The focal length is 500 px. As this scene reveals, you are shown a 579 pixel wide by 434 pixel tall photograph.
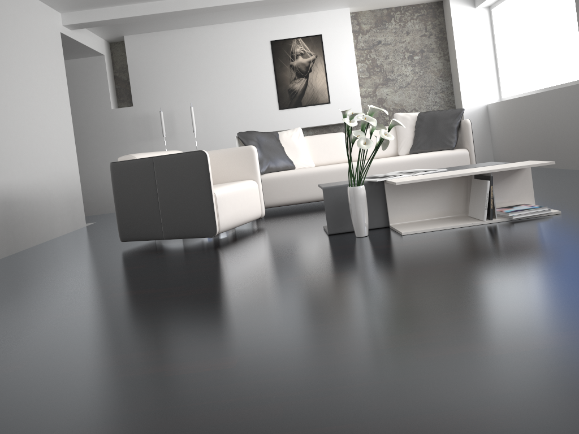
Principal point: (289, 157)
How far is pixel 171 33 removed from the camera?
7.14 meters

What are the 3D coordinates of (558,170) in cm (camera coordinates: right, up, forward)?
(288, -14, 534)

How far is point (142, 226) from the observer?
3683 mm

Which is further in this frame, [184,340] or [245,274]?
[245,274]

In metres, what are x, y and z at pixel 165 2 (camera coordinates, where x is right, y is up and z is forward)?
(-1.45, 1.81, 5.82)

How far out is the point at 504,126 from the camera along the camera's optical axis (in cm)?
672

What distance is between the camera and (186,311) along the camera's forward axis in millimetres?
1972

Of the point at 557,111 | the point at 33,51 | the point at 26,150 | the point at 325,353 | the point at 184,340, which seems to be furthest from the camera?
the point at 557,111

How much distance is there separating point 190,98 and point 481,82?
4.20 meters

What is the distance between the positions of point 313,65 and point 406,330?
5.95 metres

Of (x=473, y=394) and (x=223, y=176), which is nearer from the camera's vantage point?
(x=473, y=394)

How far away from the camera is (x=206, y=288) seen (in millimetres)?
2289

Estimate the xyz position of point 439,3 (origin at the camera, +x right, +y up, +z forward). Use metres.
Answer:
(2.24, 2.30, 7.44)

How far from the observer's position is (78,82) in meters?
7.15

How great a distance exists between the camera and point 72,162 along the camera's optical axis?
562 cm

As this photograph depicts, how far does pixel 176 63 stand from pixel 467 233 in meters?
5.41

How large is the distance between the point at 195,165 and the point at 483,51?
531cm

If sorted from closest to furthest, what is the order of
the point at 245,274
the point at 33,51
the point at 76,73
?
the point at 245,274, the point at 33,51, the point at 76,73

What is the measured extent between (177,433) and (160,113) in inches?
243

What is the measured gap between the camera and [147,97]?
7155mm

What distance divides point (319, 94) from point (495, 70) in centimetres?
256

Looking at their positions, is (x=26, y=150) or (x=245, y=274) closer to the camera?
(x=245, y=274)

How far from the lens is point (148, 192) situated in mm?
3634
